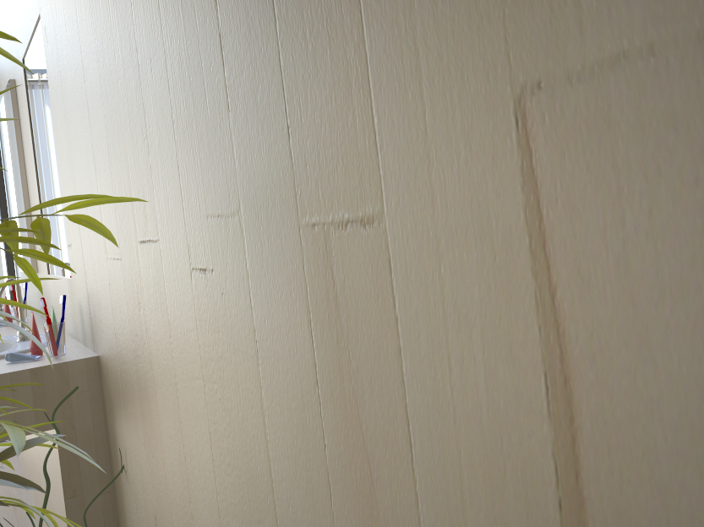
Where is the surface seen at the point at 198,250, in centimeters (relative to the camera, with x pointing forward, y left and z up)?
(117, 24, 2)

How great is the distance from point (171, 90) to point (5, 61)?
9.29ft

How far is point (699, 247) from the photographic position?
39 centimetres

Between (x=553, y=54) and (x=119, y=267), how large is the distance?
1440 mm

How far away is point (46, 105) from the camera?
251cm

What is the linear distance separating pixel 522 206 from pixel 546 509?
0.21 meters

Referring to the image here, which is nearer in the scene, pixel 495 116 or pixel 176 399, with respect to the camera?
pixel 495 116

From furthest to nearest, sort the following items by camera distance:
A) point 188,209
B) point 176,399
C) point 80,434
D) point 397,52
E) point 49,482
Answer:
1. point 80,434
2. point 49,482
3. point 176,399
4. point 188,209
5. point 397,52

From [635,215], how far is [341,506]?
20.6 inches

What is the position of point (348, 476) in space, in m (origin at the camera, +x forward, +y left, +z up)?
(0.80, 0.00, -0.22)

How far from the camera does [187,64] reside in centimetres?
110

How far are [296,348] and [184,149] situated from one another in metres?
0.45

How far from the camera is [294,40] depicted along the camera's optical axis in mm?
773

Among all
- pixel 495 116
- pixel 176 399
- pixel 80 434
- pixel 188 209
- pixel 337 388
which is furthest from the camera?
pixel 80 434

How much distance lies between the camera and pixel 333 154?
0.73 metres

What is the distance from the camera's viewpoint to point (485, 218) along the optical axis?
54cm

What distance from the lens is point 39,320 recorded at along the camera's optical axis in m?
3.32

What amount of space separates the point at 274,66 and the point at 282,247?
0.21 m

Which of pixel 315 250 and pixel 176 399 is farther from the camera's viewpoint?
pixel 176 399

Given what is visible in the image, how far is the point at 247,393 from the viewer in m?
1.05

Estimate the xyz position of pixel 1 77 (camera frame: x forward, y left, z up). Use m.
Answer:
(3.86, 1.83, 0.97)

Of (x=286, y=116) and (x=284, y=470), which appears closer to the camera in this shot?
(x=286, y=116)

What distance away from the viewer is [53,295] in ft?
9.59
